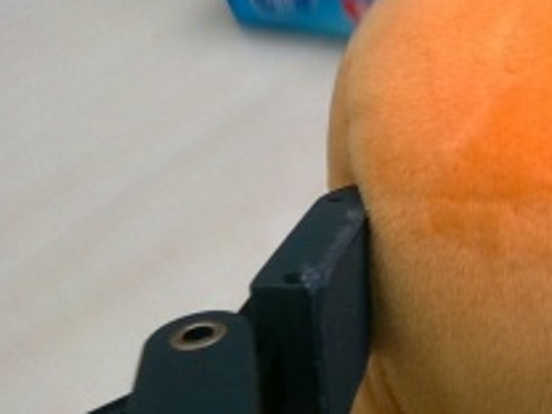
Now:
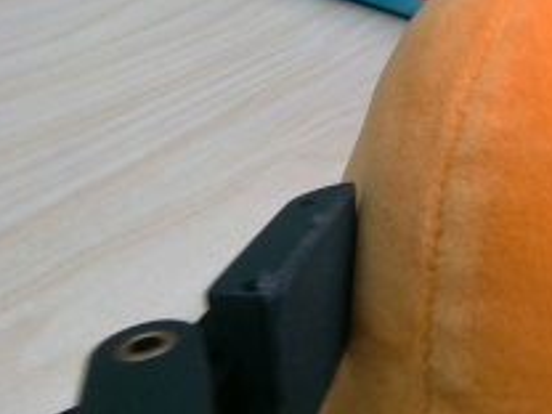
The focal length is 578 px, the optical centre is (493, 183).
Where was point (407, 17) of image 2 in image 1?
[344, 36]
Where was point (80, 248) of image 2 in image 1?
[10, 330]
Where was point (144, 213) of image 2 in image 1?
[75, 284]
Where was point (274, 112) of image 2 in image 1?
[207, 159]
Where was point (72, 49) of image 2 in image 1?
[11, 129]
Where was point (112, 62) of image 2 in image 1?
[49, 136]
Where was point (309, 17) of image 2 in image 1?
[246, 54]
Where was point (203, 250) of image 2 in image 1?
[130, 314]
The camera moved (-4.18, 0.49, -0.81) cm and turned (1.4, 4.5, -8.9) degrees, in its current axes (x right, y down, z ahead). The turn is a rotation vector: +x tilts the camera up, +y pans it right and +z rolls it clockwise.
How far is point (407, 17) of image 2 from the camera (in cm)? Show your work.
In image 1: (344, 36)
Lens distortion: small
With the camera's turn undone = (344, 36) rotated by (-1.4, -4.5, 8.9) degrees = (320, 23)
Parallax in x = 320 - 407 = -87 px
Pixels from centre = 320 - 493 = -173 px
Depth = (focal length * move right - pixels from centre * move ahead) / parallax = (578 * (-4.18) - (-173) * (-0.81)) / (-87) = (-2416.04 - 140.13) / (-87) = -2556.17 / (-87) = 29.4 cm
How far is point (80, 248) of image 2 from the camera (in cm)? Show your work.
In image 1: (10, 330)
Lens distortion: too large to triangulate
Depth: about 16.3 cm
